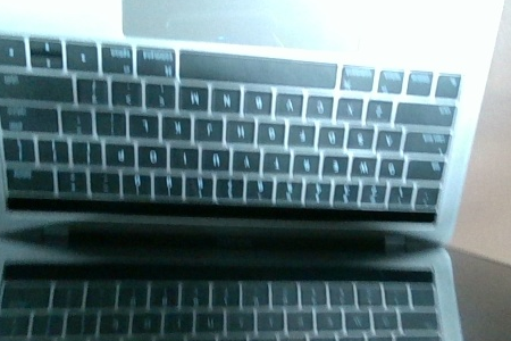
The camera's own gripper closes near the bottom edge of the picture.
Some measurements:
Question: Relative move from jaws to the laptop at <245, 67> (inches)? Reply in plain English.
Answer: Using the gripper's own axes, the move from the fingertips to the laptop at <245, 67> is 0.6 inches left, 4.5 inches up and 3.9 inches forward.

